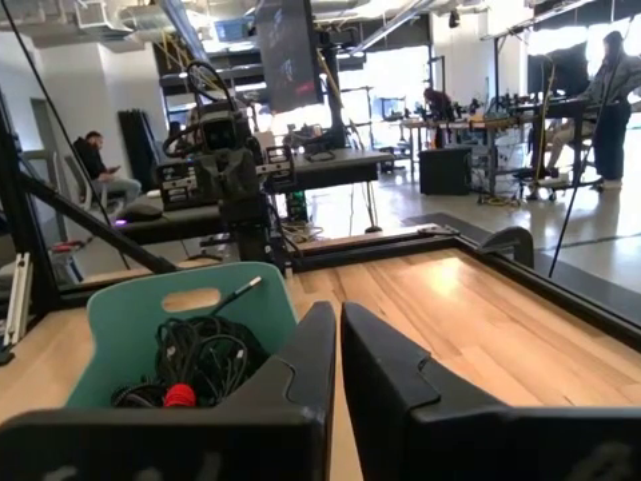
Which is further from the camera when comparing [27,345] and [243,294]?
[27,345]

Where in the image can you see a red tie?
(182, 393)

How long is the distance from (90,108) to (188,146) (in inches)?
194.63

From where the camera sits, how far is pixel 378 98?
509.0 cm

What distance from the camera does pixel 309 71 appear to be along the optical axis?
1029 mm

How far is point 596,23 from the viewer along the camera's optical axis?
426.6 cm

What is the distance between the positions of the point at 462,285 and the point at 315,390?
23.68 inches

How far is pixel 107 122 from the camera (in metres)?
4.743

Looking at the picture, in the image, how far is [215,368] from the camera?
1.100 ft

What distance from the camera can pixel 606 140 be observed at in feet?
13.863

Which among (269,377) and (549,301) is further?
(549,301)

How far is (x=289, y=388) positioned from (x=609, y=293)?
2746 millimetres

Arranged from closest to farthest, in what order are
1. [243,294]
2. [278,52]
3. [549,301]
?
[243,294], [549,301], [278,52]

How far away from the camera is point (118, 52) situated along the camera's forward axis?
460.8 centimetres

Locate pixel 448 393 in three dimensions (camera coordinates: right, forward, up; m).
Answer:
(0.018, 0.063, -0.022)

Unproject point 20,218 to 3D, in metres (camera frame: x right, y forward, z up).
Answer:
(-0.462, 0.638, 0.034)

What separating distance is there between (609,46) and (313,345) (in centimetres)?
466.4

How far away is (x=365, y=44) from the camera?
16.038 ft
